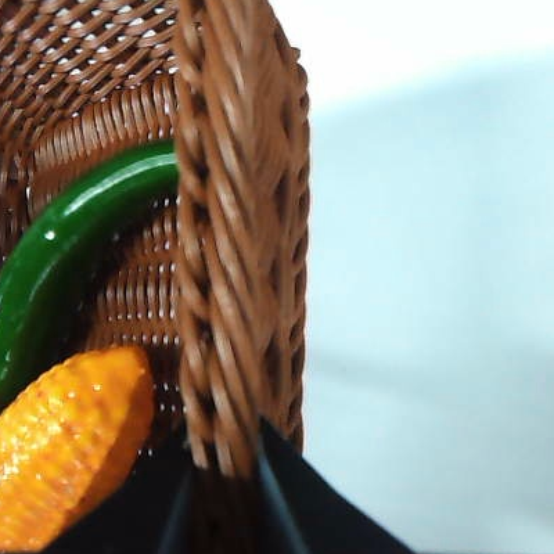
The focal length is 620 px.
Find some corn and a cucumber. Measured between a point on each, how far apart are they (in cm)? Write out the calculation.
Corn: at (40, 461), depth ≈ 16.2 cm
Cucumber: at (40, 295), depth ≈ 20.7 cm
Difference in the image plane ≈ 4.6 cm
Depth difference = 20.7 - 16.2 = 4.5 cm
Total distance = √(difference in the image plane² + depth difference²) = √(4.6² + 4.5²) = 6.4 cm
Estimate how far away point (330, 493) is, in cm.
9.6
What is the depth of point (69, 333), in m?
0.223
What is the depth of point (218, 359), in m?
0.111
